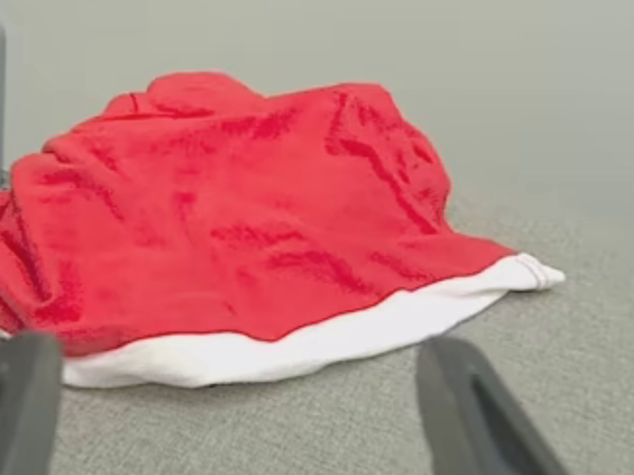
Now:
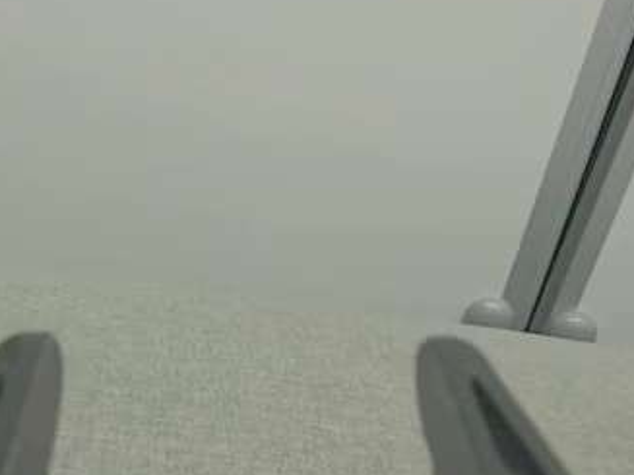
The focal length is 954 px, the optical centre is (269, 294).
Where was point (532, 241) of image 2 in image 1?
out of view
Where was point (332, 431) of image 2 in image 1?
out of view
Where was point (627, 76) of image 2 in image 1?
out of view
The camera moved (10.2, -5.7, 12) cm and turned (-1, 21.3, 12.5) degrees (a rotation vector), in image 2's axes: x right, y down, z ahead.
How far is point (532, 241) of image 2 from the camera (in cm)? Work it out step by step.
Same point in image 1: out of view, so can't triangulate
Estimated depth ≈ 74.0 cm
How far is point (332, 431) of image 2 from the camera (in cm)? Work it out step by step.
Same point in image 1: out of view, so can't triangulate
Estimated depth ≈ 34.0 cm
